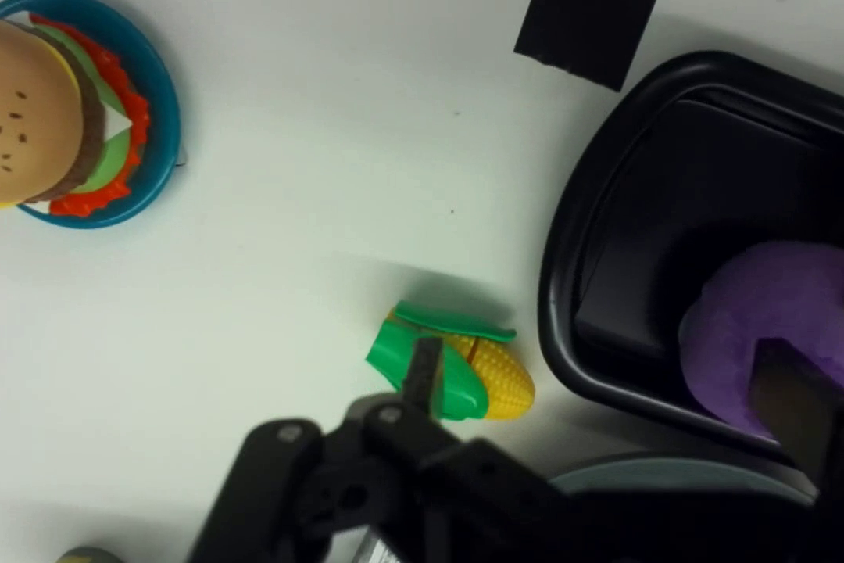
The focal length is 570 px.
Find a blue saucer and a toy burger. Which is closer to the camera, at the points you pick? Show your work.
Blue saucer: at (101, 24), depth ≈ 23.6 cm
Toy burger: at (66, 112), depth ≈ 20.7 cm
Compare the depths: 20.7 < 23.6
Closer to the camera: toy burger
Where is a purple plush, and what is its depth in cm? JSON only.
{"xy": [775, 294], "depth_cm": 21.2}
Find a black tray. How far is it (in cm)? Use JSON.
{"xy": [737, 159], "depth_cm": 24.9}
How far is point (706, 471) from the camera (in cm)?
25.6
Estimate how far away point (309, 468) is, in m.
0.100
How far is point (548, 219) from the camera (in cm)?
26.2
